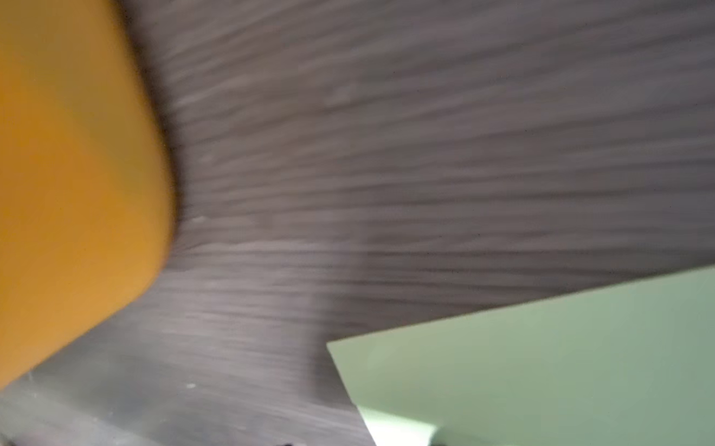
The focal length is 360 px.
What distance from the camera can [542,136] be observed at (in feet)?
0.187

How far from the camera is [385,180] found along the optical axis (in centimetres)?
7.2

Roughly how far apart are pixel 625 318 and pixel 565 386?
18mm

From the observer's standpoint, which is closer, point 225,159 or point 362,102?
point 362,102

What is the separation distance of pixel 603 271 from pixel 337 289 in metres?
0.055

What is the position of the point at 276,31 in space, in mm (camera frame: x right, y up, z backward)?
(-15, 33, -71)

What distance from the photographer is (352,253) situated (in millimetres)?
82

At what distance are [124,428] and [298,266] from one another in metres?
0.166

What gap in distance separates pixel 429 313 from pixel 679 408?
0.047 meters

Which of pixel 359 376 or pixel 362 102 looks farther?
pixel 359 376

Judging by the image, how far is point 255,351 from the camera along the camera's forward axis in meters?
0.112

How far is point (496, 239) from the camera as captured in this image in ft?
0.216

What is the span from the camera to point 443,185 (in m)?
0.067

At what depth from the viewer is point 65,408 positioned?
0.709 feet

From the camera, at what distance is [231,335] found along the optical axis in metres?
0.114

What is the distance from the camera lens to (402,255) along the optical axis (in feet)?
0.249

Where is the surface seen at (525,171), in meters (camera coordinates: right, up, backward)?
(0.028, 0.008, -0.060)

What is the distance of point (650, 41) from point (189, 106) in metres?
0.087

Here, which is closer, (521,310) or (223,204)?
(521,310)

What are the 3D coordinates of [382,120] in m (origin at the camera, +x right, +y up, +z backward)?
(0.005, 0.017, -0.068)

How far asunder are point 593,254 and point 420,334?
38 mm
